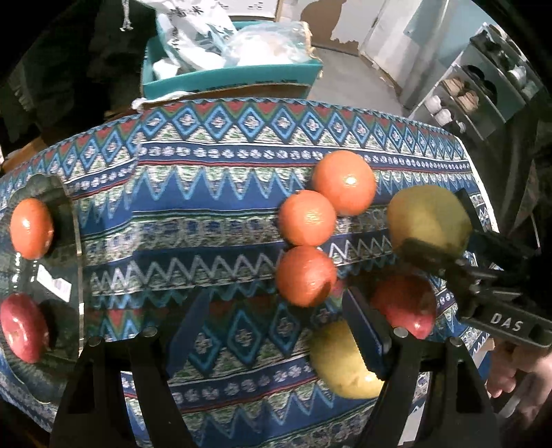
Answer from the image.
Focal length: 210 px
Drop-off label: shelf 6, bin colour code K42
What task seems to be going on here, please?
Picking up and moving fruit
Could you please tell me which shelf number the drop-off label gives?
The label gives shelf 6.
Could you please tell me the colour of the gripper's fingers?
Black
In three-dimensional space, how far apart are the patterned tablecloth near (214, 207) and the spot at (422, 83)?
1.438 m
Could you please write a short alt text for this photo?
A gripper holds a round yellowish fruit above a patterned cloth with other fruit on it.
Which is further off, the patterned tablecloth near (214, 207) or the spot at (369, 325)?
The patterned tablecloth near (214, 207)
